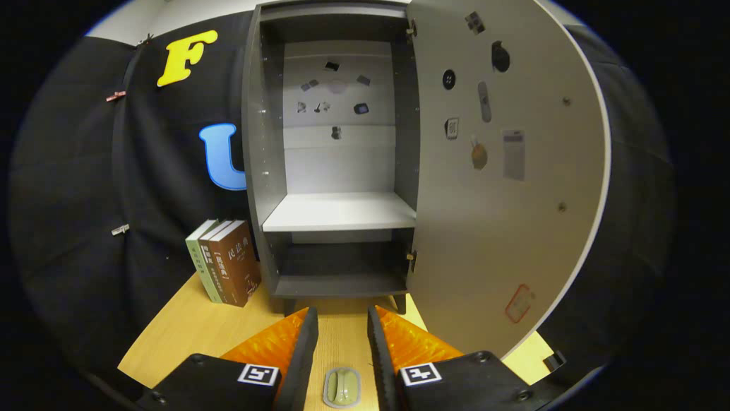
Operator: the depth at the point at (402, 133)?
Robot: Estimated at 62.6 centimetres.
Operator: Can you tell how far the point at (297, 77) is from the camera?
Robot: The point at (297, 77) sits about 60.0 centimetres away.
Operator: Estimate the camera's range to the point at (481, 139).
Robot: Its depth is about 24.5 centimetres.
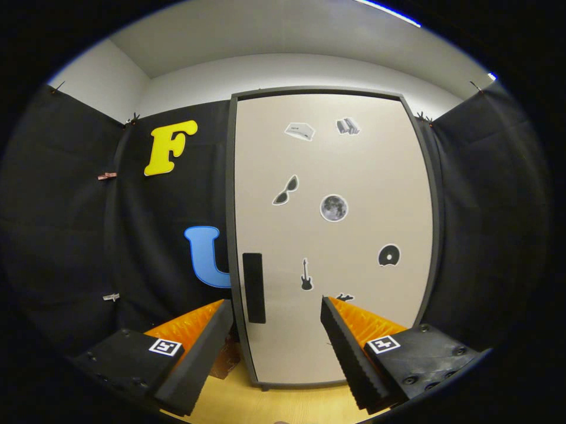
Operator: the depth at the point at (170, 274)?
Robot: Estimated at 69.1 centimetres.
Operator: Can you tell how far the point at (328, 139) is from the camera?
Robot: The point at (328, 139) sits about 29.6 centimetres away.
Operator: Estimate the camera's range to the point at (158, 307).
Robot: Its depth is about 66.6 centimetres.
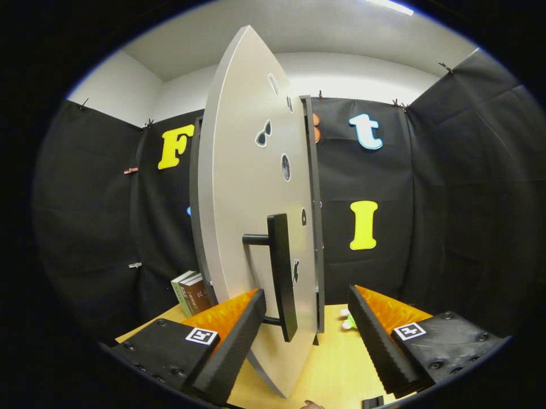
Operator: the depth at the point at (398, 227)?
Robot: Estimated at 88.4 centimetres.
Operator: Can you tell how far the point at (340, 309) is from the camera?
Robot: The point at (340, 309) sits about 66.6 centimetres away.
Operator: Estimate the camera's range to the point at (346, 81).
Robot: Its depth is about 92.5 centimetres.
